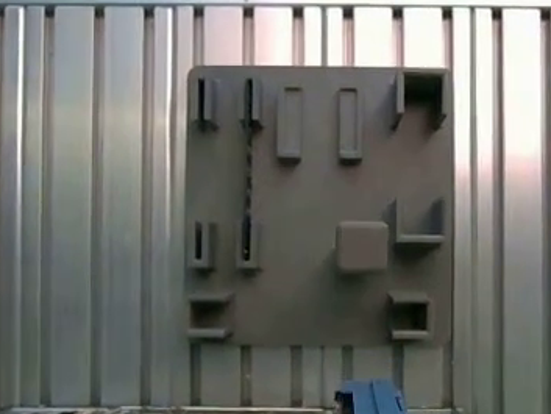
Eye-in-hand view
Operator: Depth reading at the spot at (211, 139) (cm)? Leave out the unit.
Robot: 49.2
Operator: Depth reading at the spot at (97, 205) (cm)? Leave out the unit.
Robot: 50.6
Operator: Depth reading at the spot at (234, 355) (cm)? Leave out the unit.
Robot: 47.9
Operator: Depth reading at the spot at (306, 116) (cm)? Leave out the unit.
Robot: 48.4
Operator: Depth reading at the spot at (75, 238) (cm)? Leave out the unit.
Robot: 50.2
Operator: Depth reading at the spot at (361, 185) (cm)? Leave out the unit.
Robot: 47.6
